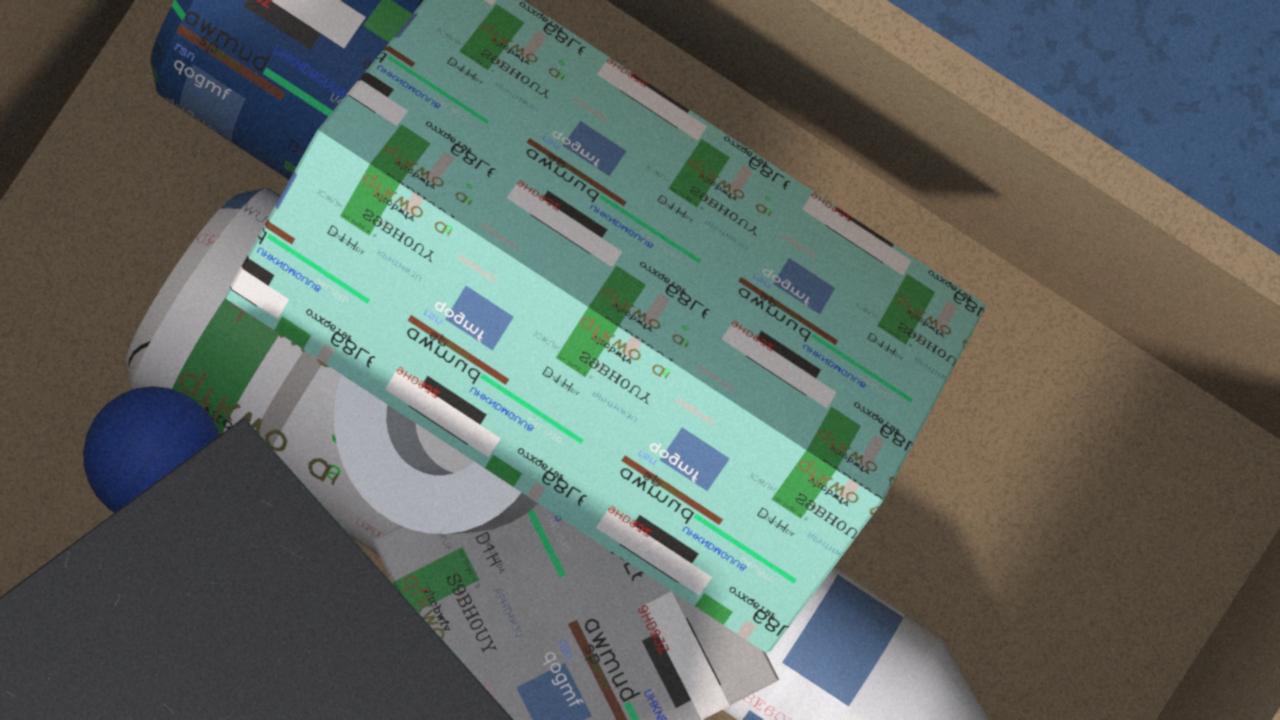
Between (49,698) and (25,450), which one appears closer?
(49,698)

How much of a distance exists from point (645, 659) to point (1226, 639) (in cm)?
18.0

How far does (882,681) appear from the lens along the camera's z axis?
4.002ft

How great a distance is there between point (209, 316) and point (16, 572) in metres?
0.120

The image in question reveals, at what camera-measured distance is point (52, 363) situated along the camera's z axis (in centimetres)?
127.8

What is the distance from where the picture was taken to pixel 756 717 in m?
1.232

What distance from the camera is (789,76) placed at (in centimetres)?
120.5

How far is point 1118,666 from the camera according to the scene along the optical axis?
1.273m

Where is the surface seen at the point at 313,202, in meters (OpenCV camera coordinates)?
(-0.083, -0.040, 1.073)

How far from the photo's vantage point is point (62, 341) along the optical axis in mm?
1279

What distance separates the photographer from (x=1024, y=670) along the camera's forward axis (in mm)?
1273

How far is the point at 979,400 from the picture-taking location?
4.195 feet

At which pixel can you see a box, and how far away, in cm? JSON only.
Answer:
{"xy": [609, 306], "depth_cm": 106.5}

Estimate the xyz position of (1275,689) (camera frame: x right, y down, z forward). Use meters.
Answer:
(0.163, 0.084, 1.082)

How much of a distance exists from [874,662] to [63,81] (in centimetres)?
29.7

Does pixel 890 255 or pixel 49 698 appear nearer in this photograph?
pixel 49 698

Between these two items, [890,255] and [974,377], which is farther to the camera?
[974,377]

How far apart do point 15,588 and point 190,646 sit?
0.046m
